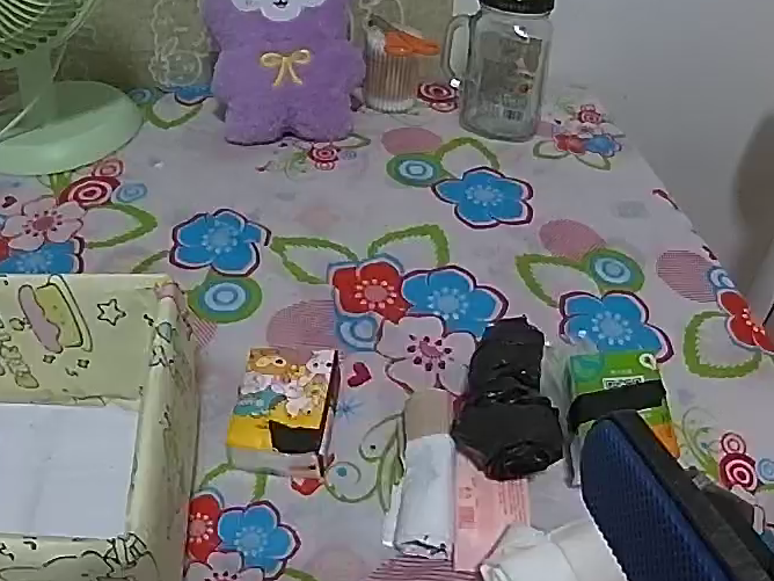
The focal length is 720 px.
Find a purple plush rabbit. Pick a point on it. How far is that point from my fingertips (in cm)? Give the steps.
Where the fingertips would meet: pixel (280, 386), depth ~ 13.1 cm
Purple plush rabbit: pixel (276, 5), depth ~ 64.2 cm
Forward = object depth - fingertip depth = 64.2 - 13.1 = 51.1 cm
Right of the fingertips ~ -0.4 cm
Down from the fingertips ~ -21.5 cm
Total distance = sqrt(forward**2 + right**2 + down**2) = sqrt(51.1**2 + (-0.4)**2 + (-21.5)**2) = 55.4 cm
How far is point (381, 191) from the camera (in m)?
0.594
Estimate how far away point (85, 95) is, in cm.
71.7
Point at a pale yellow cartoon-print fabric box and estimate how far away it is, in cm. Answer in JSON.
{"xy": [51, 340], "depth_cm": 36.4}
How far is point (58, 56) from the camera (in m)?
0.775
